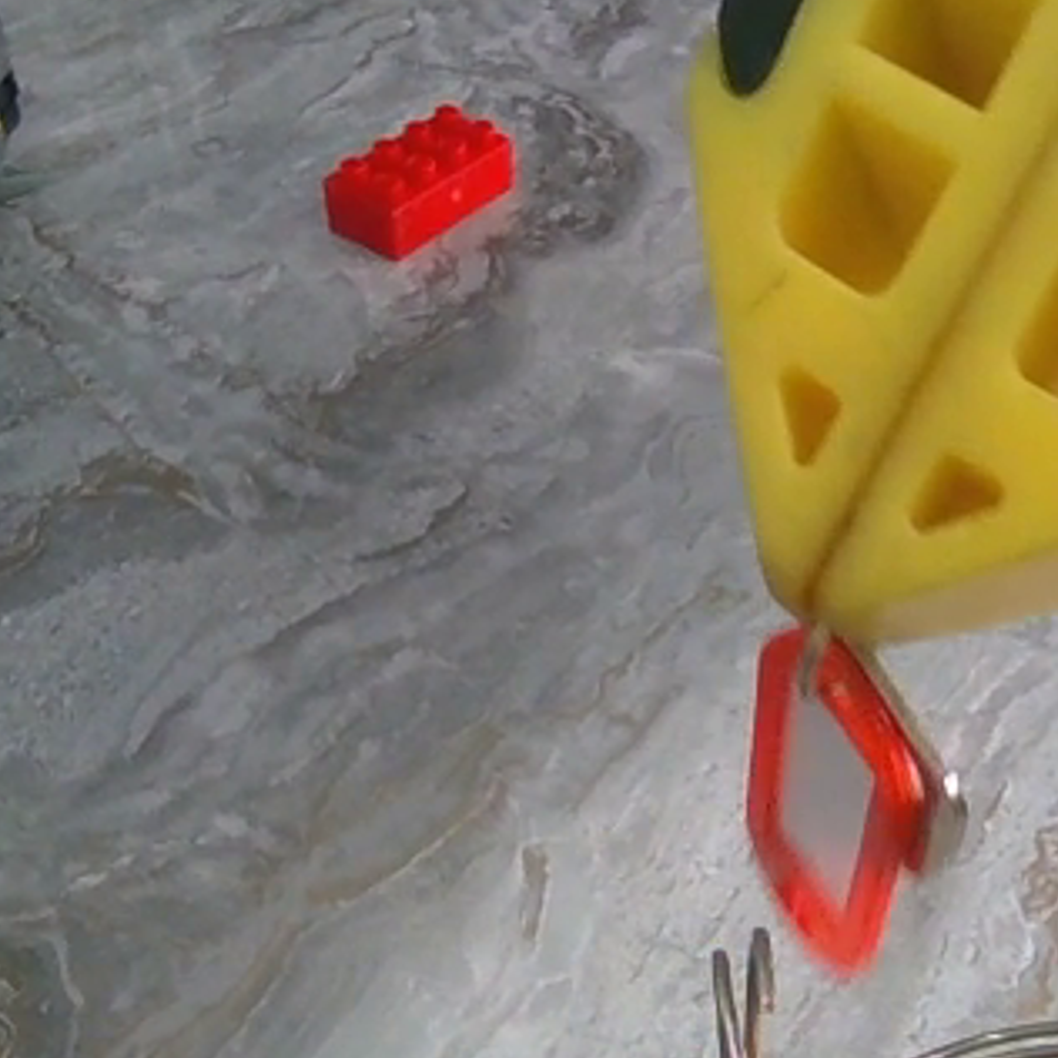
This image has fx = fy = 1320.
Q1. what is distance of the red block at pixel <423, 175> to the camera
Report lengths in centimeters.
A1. 44.3

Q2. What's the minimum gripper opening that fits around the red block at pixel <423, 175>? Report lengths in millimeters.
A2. 39

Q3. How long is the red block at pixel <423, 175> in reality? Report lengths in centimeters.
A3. 7.0

